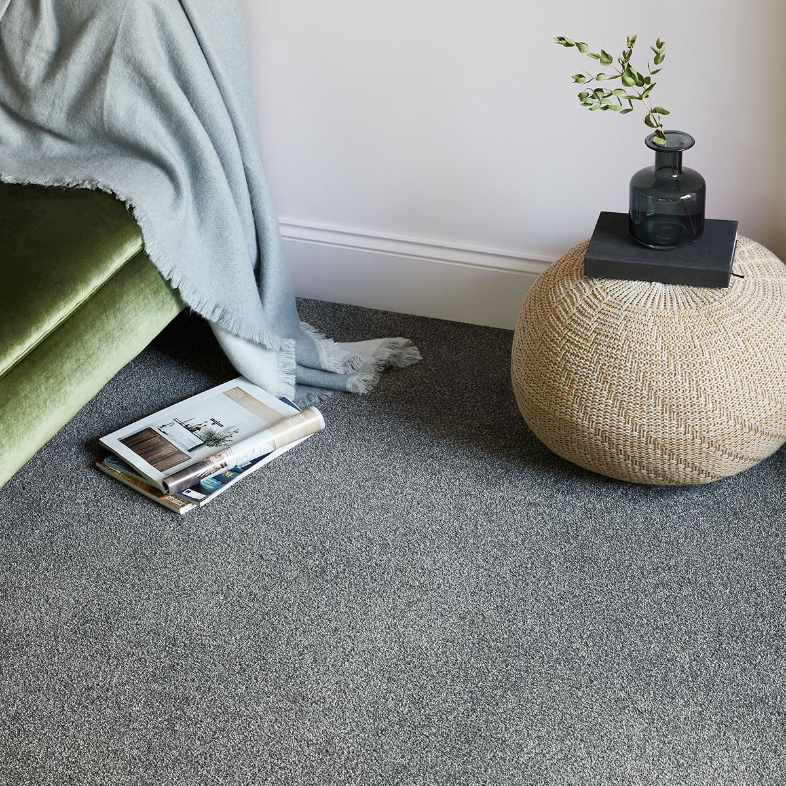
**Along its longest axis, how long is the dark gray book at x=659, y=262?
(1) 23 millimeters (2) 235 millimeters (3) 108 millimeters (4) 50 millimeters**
(2) 235 millimeters

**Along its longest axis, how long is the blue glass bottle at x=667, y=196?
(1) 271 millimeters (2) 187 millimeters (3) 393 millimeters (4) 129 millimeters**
(2) 187 millimeters

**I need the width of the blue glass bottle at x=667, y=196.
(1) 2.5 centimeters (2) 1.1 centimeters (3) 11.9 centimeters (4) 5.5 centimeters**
(3) 11.9 centimeters

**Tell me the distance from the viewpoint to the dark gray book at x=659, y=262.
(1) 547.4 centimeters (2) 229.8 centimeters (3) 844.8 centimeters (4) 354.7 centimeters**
(2) 229.8 centimeters

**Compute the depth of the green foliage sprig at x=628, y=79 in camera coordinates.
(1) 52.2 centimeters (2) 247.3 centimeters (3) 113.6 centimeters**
(2) 247.3 centimeters

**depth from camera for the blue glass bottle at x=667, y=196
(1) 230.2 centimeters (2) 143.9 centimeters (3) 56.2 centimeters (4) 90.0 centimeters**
(1) 230.2 centimeters

